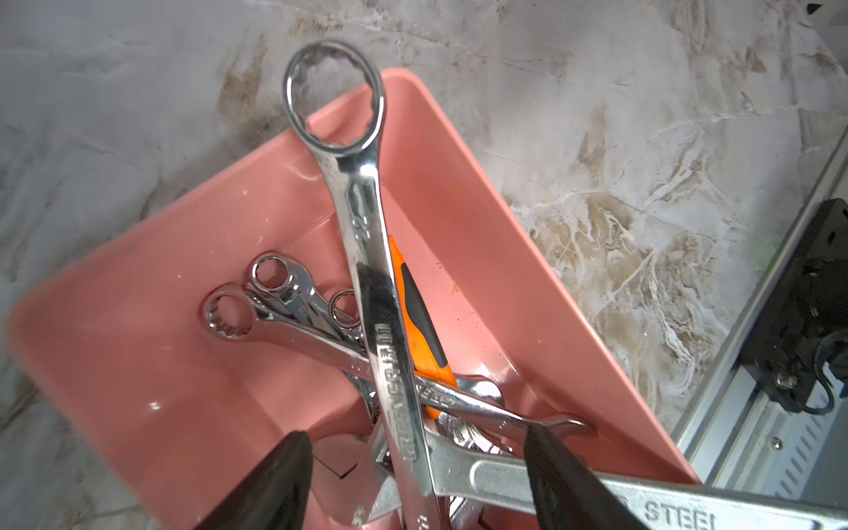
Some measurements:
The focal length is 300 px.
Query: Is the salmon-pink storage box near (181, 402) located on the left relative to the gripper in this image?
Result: yes
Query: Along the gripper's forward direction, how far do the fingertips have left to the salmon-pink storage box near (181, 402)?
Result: around 0.025 m
